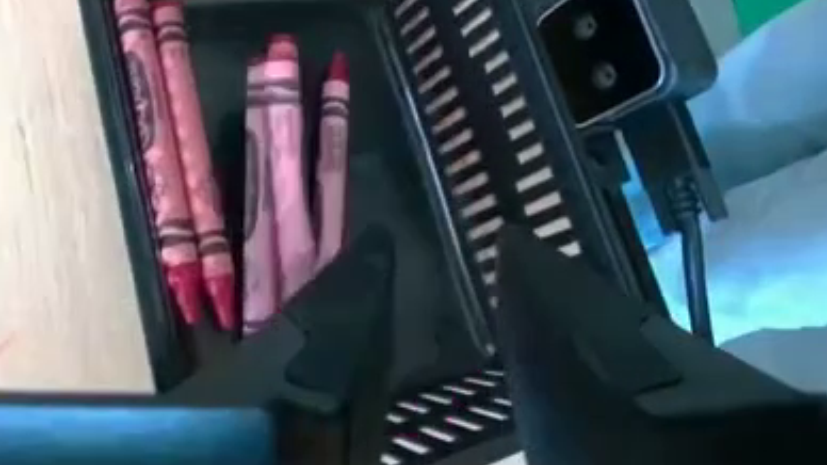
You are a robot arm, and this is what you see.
**Question:** lateral offset of the pink crayon at (167, 13) from the end effector's fingertips. [inches] Format: JSON Positive means right.
**Answer:** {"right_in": -2.8}

**Question:** Report the pink crayon at (167, 13)'s offset above or below the gripper's aim line in the gripper frame. [inches] Format: JSON Use signs: + is down.
**Answer:** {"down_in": -0.9}

**Question:** Moving forward 6 inches along where it's aimed, does the hand stay short of the pink crayon at (167, 13)? Format: JSON
**Answer:** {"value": false}

